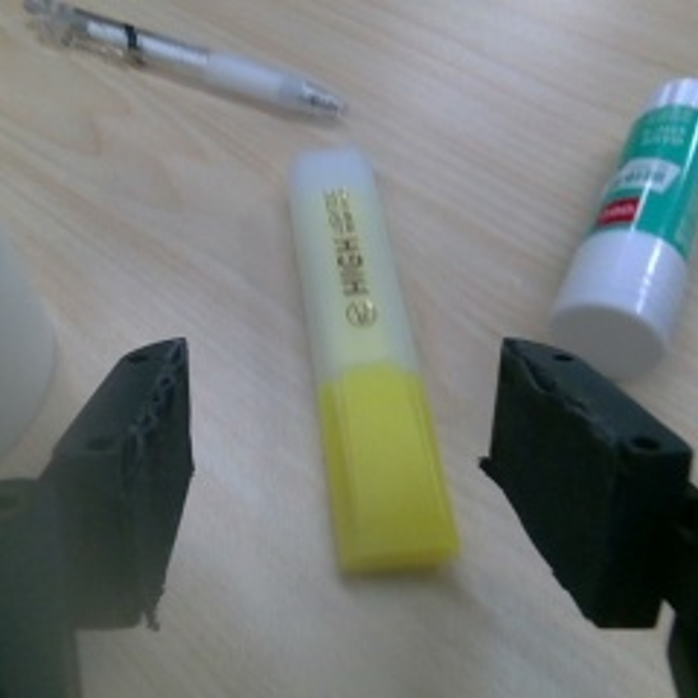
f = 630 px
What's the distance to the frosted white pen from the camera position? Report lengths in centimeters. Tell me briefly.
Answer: It's roughly 22.1 centimetres from the lens.
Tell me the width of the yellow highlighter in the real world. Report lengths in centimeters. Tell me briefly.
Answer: It's about 2.3 centimetres across.
